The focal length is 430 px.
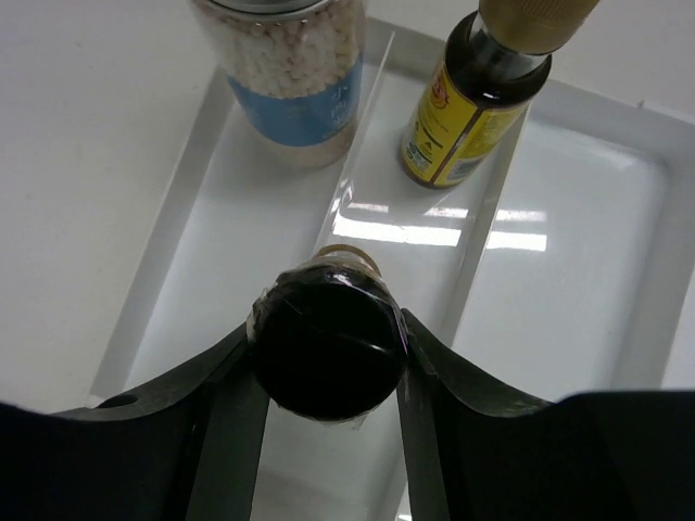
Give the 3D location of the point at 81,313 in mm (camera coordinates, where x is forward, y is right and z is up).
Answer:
(239, -151, -28)

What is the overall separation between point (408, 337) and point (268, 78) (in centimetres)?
9.7

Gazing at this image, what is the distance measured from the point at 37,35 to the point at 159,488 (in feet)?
0.979

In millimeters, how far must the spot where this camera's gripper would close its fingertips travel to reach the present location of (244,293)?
106

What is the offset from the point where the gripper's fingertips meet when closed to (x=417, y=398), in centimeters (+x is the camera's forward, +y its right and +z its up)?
(-5.3, 2.0, -1.1)

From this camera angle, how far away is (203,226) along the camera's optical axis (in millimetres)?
243

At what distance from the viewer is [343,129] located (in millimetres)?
210

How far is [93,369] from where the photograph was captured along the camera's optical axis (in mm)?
237

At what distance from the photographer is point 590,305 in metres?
0.246

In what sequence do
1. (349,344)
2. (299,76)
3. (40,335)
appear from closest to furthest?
1. (349,344)
2. (299,76)
3. (40,335)

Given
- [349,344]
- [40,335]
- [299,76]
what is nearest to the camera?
[349,344]

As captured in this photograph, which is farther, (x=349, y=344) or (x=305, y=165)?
(x=305, y=165)

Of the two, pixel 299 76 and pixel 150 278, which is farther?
pixel 150 278

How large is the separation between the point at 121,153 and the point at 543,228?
0.250 metres

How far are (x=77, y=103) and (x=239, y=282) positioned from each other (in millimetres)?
144

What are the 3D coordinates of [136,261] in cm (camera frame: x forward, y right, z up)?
(24.3, -12.1, 0.1)

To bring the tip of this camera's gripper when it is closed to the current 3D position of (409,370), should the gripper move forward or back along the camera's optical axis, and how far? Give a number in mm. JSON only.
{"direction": "back", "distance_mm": 43}

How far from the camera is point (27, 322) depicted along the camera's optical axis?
0.779 feet

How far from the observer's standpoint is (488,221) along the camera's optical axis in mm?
236

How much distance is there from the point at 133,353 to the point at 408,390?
0.186 meters

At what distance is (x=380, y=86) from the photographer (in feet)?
0.818

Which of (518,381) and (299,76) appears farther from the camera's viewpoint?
(518,381)

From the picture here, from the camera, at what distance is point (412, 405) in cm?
10.4

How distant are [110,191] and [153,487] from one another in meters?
0.228

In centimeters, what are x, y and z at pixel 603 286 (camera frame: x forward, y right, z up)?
(24.8, 14.8, -1.3)

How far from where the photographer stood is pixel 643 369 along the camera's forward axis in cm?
23.2

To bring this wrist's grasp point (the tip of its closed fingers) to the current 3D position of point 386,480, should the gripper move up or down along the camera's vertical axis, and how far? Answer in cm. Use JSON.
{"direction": "down", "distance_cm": 10.0}
